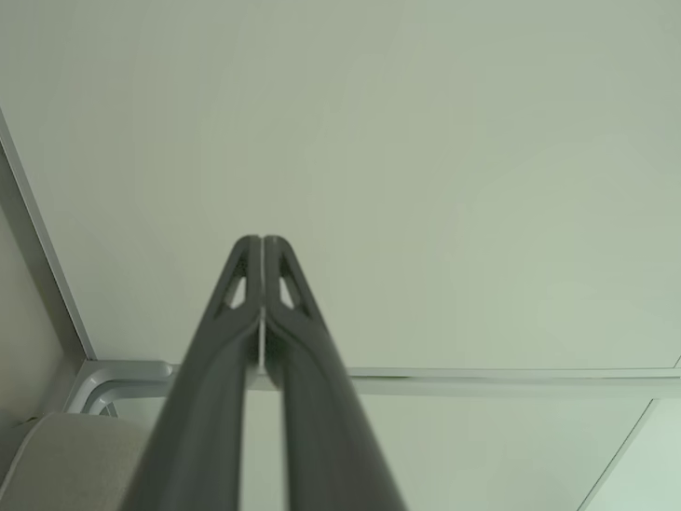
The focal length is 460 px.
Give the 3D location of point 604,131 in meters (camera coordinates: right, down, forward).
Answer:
(0.334, -0.161, 0.634)

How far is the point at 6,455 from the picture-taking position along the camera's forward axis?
0.602m

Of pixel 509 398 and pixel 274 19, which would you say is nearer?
pixel 274 19

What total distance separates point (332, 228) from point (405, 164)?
5.74 inches

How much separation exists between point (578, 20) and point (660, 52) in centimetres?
11.1

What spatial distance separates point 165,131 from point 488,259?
0.529m

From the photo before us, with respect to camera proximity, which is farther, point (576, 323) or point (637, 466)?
point (637, 466)

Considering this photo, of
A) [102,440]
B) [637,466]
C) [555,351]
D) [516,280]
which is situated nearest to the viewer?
[102,440]

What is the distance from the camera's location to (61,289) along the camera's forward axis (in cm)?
73.7

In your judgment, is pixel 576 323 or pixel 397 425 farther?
pixel 397 425

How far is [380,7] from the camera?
52.8 cm

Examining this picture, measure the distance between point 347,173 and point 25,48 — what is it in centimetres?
46.9

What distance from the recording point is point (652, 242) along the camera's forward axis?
748 mm

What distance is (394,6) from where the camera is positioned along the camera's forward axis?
528mm

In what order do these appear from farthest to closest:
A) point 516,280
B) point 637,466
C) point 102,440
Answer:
1. point 637,466
2. point 516,280
3. point 102,440

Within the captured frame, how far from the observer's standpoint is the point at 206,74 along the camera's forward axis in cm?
55.2

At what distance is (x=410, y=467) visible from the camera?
42.39 inches

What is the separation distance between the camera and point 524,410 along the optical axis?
3.178 feet

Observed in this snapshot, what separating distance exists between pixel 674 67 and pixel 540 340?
471 mm

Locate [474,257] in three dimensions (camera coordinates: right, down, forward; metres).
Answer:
(0.206, 0.001, 0.759)

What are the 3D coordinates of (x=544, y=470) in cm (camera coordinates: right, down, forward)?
(43.6, 46.5, 109.7)

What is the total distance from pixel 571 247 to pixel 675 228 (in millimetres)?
141

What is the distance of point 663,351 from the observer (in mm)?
907
